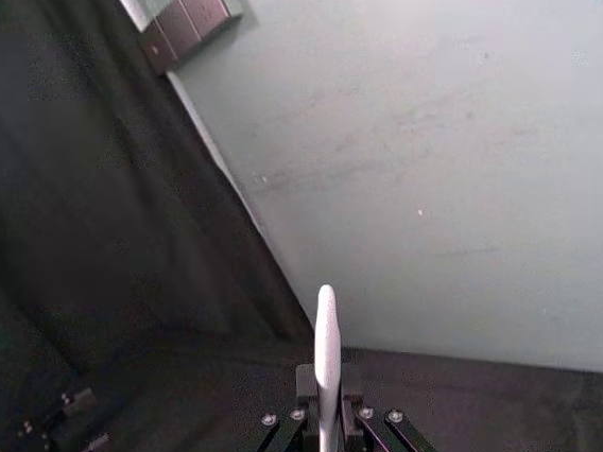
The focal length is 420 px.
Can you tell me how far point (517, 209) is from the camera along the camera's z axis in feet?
2.08

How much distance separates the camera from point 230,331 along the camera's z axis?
1023 mm

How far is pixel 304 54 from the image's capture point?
2.295ft

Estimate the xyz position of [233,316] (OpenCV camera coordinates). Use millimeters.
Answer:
(-167, 222, 1024)

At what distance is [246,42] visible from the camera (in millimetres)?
751

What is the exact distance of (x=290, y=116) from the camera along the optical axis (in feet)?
2.57

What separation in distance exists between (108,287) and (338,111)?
60.8cm

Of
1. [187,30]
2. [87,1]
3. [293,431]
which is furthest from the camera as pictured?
[87,1]

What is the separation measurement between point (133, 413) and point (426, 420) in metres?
0.47

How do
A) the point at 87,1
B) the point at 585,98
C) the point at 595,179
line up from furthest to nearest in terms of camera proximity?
the point at 87,1, the point at 595,179, the point at 585,98

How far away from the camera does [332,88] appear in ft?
2.31

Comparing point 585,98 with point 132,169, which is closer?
point 585,98

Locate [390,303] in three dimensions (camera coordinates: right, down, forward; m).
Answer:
(0.188, 0.165, 0.889)

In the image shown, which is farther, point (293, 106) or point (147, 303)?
point (147, 303)

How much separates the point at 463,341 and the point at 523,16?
58.3 centimetres

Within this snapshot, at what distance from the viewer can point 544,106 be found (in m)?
0.55

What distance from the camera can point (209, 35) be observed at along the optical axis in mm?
753

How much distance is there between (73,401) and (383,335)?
654 mm

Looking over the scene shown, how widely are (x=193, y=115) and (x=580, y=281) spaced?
0.80 metres

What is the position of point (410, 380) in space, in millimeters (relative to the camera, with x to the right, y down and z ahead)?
(115, 163, 442)

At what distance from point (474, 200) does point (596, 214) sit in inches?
6.40

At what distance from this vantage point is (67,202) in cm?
83.9

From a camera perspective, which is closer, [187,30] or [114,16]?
[187,30]
